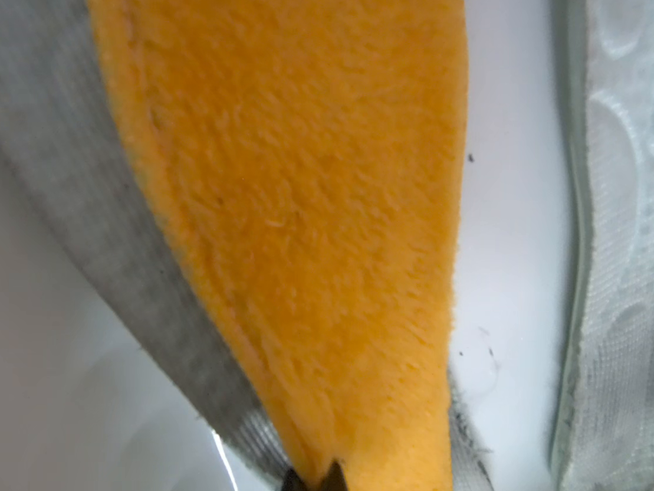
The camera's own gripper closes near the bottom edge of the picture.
The planar move that aligns the end effector with the fuzzy orange insole is 0.3 inches left and 3.6 inches up.
From the lens, the fuzzy orange insole is about 2.8 inches away.
